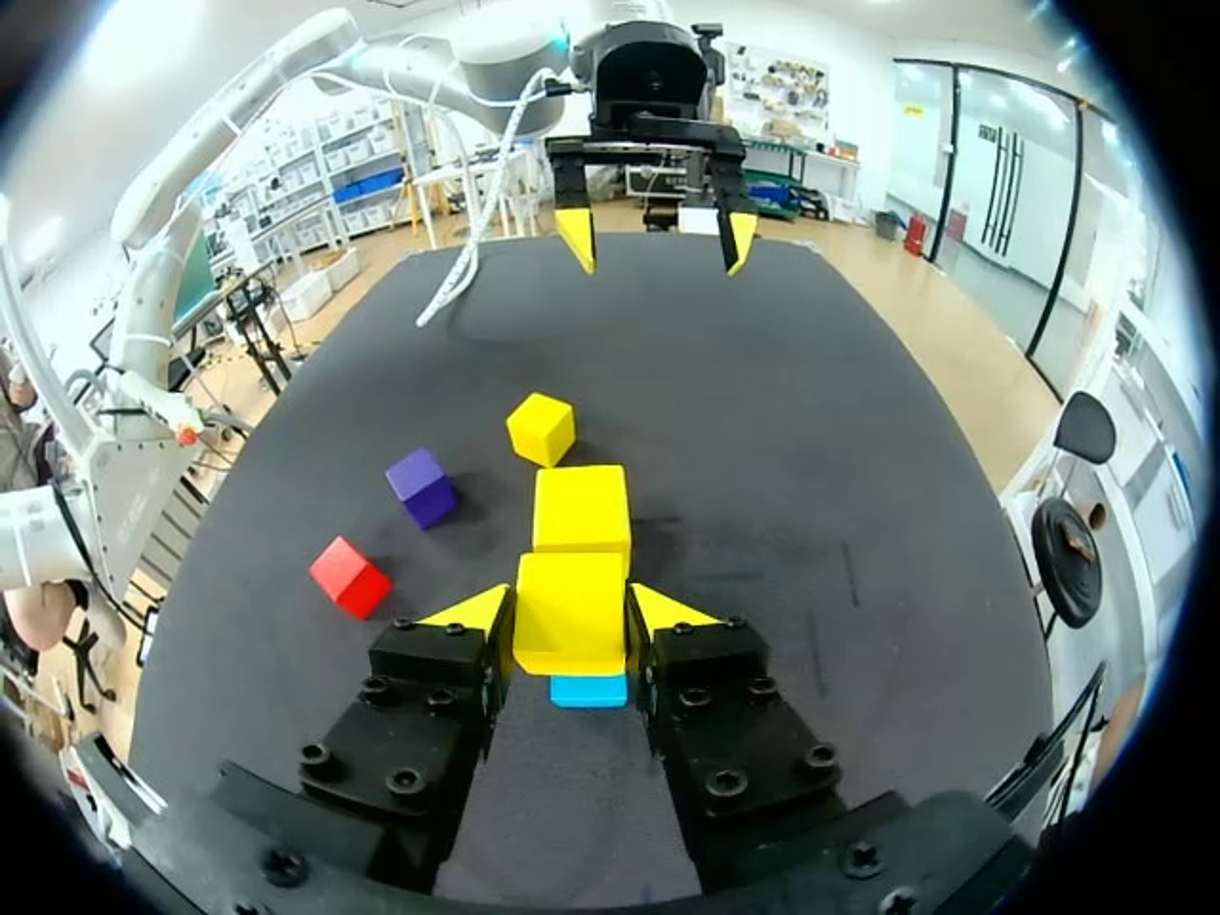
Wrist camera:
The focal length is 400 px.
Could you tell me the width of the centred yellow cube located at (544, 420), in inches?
My estimate is 1.7 in.
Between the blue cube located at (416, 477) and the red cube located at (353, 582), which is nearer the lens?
It looks like the red cube is nearer.
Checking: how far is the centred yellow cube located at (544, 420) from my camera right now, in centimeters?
That's 24.2 cm.
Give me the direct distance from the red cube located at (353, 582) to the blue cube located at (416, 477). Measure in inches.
Around 2.8 in.
